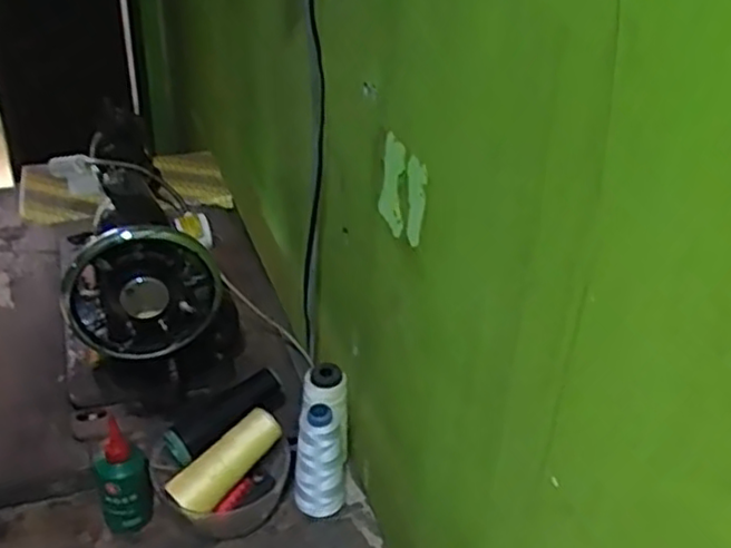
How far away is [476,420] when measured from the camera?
582 mm

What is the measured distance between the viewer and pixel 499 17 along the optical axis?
44.4 centimetres

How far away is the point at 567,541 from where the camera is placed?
1.572 ft

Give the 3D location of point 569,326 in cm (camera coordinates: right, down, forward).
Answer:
(11.5, 3.0, 43.3)

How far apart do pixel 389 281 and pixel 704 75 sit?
46.4 cm

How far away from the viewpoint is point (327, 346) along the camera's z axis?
2.983 feet

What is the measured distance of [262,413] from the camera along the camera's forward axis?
0.702 meters

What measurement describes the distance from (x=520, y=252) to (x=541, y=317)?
0.043 metres

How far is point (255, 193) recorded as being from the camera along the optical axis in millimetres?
1263

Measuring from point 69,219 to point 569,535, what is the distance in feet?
2.757

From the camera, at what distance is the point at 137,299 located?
27.32 inches

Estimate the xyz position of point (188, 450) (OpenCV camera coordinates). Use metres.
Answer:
(-0.160, 0.160, 0.696)

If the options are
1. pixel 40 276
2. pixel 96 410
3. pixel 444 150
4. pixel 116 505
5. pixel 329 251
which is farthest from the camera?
pixel 40 276

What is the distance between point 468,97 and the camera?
0.501 m

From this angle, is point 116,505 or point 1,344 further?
point 1,344

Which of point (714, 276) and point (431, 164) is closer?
point (714, 276)

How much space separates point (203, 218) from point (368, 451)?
0.321 m

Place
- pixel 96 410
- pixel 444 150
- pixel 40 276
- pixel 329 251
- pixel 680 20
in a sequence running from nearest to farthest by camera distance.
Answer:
pixel 680 20 → pixel 444 150 → pixel 96 410 → pixel 329 251 → pixel 40 276

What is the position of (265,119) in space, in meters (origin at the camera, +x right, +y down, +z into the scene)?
(-0.148, -0.230, 1.141)

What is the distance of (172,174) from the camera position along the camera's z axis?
1.263m

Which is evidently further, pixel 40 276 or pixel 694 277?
pixel 40 276

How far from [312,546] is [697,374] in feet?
1.426

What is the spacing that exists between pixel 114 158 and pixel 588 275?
0.633m
